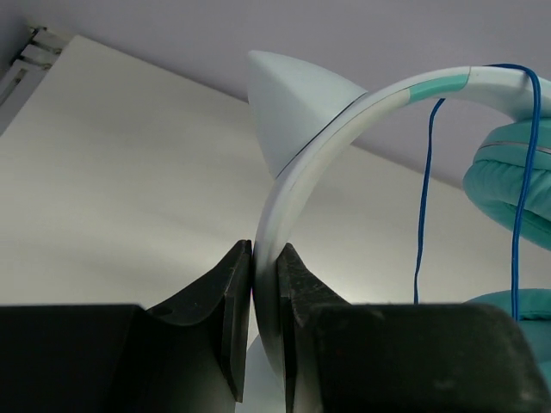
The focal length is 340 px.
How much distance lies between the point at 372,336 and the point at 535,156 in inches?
5.22

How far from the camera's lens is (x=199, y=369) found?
56 mm

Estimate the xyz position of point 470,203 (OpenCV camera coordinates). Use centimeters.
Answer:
(31.8, -1.3, 55.3)

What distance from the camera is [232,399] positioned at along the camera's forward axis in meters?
0.087

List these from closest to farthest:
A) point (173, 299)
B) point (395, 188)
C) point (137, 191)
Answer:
point (173, 299) → point (137, 191) → point (395, 188)

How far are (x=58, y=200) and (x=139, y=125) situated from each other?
0.136 meters

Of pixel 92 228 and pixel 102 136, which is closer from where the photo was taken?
pixel 92 228

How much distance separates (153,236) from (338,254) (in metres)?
0.237

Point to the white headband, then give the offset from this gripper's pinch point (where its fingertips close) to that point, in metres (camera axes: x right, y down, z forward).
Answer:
(344, 113), offset (0.029, -0.051, -0.030)

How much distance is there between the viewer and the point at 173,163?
17.08 inches

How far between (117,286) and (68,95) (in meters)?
0.256

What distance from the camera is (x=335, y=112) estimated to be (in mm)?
120

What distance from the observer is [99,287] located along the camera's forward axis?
36.0 centimetres

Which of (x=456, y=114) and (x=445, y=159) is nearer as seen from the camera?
(x=456, y=114)

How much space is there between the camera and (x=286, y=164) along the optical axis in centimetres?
12.7

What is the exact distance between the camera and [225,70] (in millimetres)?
465

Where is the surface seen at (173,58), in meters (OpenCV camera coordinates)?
(-0.145, -0.212, 0.463)

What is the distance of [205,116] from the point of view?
472 millimetres
